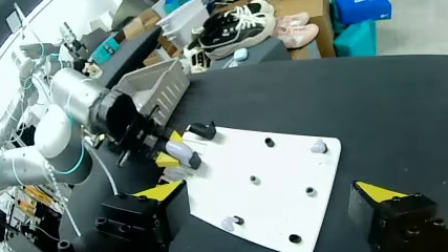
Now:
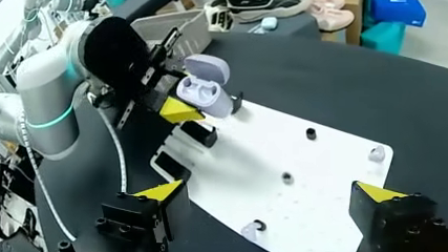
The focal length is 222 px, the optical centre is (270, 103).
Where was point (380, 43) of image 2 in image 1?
[352, 45]
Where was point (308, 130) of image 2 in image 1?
[266, 140]
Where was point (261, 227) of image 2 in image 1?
[239, 221]
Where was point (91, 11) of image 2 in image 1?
[82, 70]
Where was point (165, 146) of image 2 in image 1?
[163, 175]
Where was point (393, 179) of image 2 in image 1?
[348, 166]
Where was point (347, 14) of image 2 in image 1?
[312, 27]
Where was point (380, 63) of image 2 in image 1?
[327, 69]
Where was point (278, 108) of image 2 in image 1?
[245, 127]
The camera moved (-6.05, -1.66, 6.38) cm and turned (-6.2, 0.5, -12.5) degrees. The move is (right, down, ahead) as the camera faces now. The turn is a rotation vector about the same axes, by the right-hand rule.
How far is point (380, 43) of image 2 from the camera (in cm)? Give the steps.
In image 1: (352, 45)
Lens distortion: too large to triangulate
Depth ≈ 101.0 cm
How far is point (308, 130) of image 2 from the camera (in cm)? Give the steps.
In image 1: (266, 140)
Lens distortion: small
Without the rotation = (266, 140) rotated by (6.2, -0.5, 12.5) degrees = (259, 114)
Shift in x = 259 − 308 = -49 px
Pixels from centre = 259 − 270 = -11 px
Depth = (focal length × move right − pixels from centre × move ahead) ÷ shift = (222 × (-6.05) − (-11) × 6.38) ÷ (-49) = (-1343.1 − (-70.18)) ÷ (-49) = -1272.92 ÷ (-49) = 26.0 cm
